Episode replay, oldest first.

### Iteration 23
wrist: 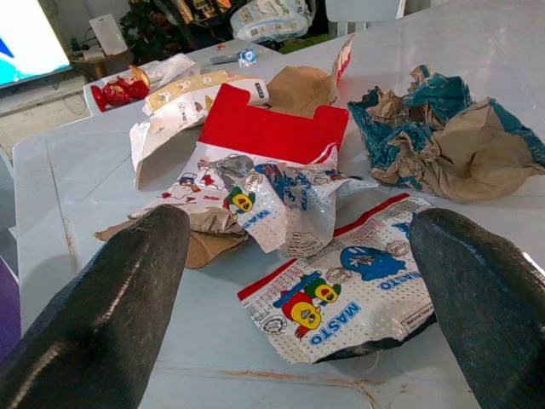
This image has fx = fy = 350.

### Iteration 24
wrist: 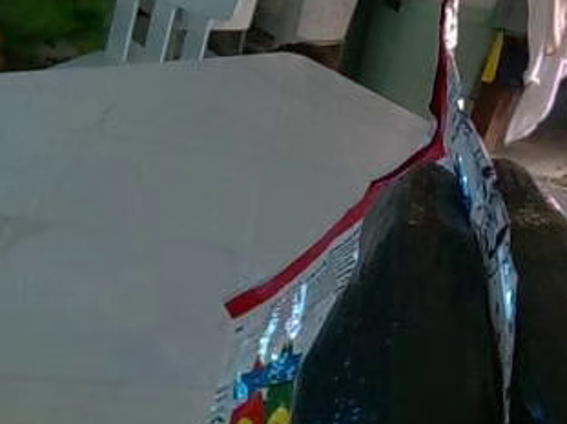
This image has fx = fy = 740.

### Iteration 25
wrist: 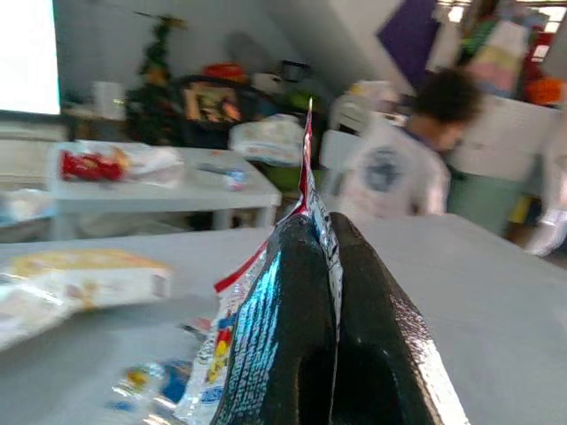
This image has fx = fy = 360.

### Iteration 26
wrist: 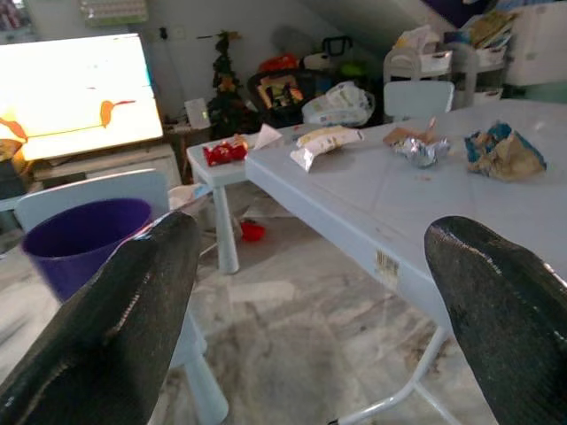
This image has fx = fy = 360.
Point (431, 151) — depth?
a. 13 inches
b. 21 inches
b.
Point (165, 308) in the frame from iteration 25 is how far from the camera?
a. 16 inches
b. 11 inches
b.
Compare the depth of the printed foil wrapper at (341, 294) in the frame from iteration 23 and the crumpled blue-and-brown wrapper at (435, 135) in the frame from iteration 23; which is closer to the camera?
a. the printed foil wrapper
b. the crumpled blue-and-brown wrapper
a.
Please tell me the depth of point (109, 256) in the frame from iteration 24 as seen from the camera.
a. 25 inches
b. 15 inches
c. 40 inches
b.
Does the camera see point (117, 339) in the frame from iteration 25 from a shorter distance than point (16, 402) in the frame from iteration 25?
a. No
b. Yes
a.
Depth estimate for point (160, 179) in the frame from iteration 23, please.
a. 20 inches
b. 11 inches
b.
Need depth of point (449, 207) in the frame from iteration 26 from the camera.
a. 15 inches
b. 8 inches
a.
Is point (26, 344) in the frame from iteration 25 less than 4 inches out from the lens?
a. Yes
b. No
b.
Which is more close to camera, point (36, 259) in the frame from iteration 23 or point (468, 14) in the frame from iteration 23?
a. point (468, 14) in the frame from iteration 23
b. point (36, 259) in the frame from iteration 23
b.
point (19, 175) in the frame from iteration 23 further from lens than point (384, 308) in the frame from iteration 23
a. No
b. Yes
b.
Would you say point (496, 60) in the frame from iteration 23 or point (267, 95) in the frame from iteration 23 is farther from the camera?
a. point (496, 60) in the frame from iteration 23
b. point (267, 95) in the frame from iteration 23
a.
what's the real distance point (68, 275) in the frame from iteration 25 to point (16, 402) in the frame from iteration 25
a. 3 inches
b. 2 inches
a.
